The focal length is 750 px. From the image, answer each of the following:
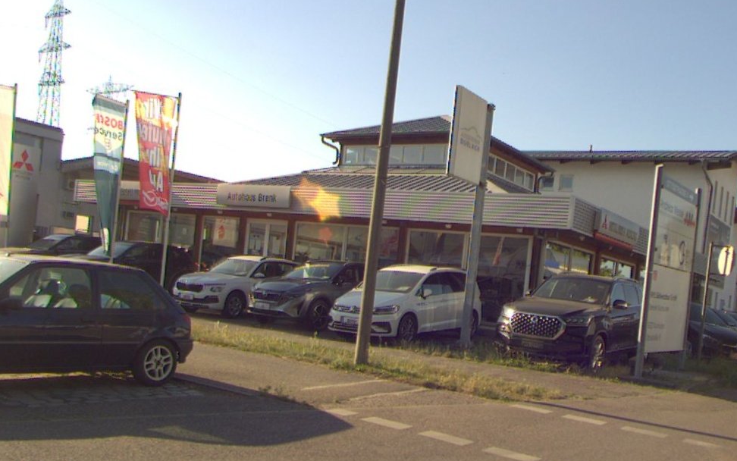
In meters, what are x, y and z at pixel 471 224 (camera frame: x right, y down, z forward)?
(2.60, -0.15, 18.62)

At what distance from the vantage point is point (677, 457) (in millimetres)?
6999

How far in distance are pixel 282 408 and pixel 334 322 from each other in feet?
26.0

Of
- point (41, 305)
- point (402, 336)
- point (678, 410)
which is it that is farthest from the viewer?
point (402, 336)

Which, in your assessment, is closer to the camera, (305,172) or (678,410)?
(678,410)

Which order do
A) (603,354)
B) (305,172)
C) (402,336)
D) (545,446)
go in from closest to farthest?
(545,446), (603,354), (402,336), (305,172)

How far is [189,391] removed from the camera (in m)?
8.70

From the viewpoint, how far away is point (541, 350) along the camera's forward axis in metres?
13.1

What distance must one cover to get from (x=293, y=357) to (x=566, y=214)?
323 inches

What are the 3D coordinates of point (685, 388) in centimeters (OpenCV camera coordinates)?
(518, 247, 1169)

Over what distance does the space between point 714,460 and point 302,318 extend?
36.1 ft

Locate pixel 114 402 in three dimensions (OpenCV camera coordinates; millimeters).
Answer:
(-2560, 1687, 7702)

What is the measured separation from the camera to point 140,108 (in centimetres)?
1974

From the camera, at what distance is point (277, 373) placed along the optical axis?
10.2 metres

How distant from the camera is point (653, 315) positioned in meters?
12.8

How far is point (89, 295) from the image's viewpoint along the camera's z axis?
8.31m

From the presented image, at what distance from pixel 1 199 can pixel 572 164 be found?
24.4 metres

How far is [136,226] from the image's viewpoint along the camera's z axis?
2864 cm

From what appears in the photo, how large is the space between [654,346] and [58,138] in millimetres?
39927

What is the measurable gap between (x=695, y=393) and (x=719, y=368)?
133 inches

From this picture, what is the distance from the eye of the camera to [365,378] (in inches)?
407

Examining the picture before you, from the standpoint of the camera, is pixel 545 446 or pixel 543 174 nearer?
pixel 545 446
